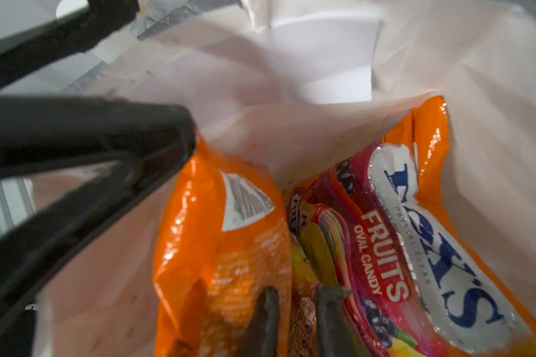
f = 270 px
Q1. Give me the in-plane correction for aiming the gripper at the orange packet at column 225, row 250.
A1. Adjust 2 cm to the left and 2 cm up.

